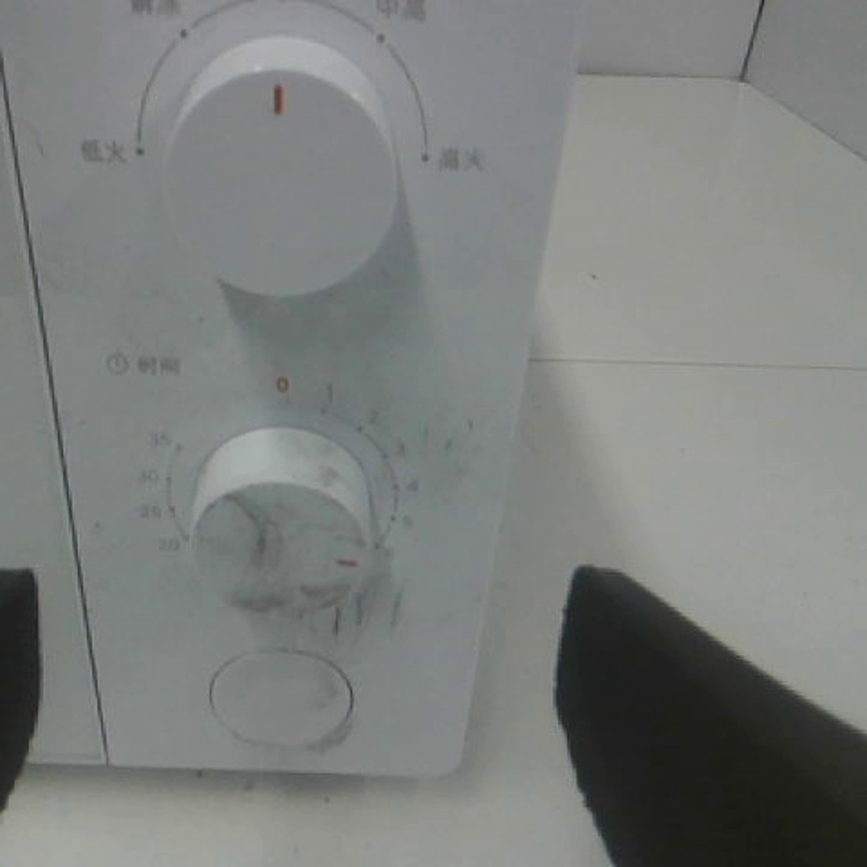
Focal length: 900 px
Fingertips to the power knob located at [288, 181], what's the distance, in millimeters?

67mm.

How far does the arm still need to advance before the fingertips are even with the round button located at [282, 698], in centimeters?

8.2cm.

